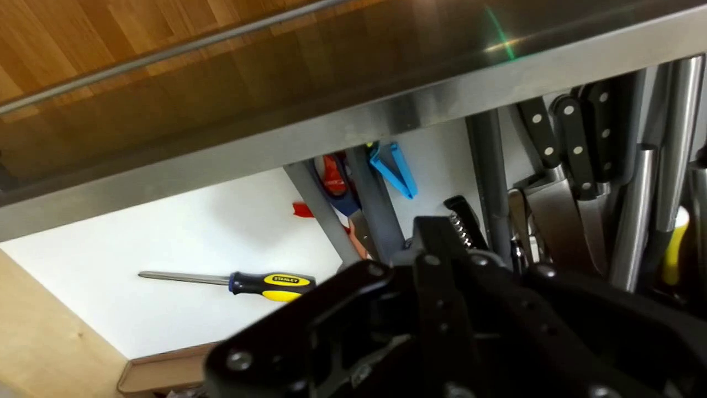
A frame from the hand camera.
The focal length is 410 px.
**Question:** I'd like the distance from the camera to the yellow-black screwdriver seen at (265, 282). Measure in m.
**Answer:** 0.448 meters

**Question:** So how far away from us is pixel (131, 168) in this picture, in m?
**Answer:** 0.195 meters

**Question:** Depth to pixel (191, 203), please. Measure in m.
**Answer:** 0.402 meters

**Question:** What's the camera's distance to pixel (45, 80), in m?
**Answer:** 1.042 meters

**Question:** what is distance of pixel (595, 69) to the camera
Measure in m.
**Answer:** 0.168 meters

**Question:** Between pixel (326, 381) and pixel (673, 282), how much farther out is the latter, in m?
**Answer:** 0.310 meters

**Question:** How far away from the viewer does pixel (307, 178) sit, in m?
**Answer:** 0.359 meters

